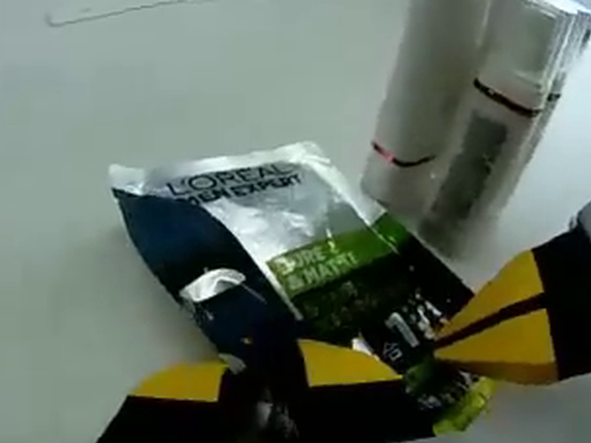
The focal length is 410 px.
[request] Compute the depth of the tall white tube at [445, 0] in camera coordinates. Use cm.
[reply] 12.5 cm
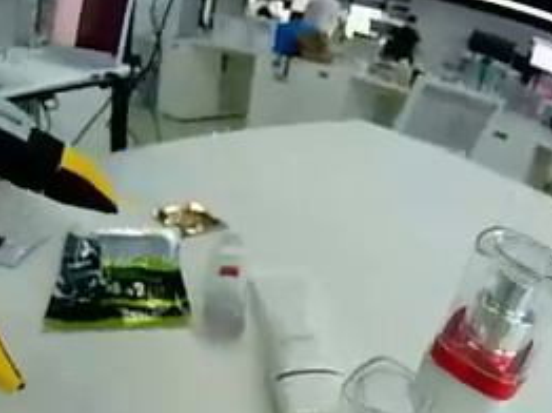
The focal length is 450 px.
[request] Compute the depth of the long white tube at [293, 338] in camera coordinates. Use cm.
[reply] 28.9 cm
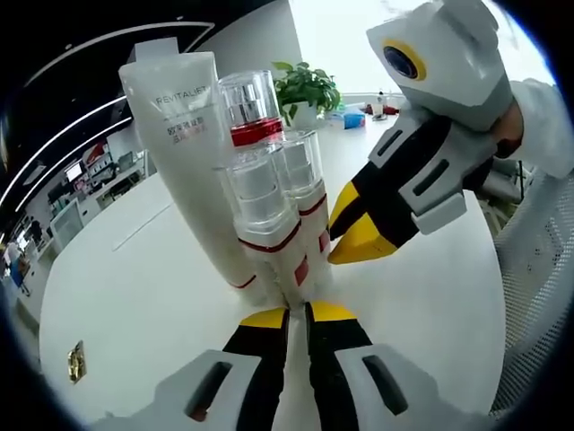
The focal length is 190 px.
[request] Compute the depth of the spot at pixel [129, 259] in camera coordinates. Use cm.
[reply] 23.2 cm
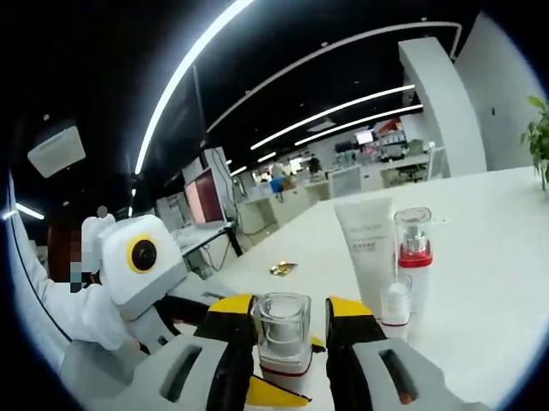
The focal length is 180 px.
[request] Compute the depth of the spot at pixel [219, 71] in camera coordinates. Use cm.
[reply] 191.0 cm
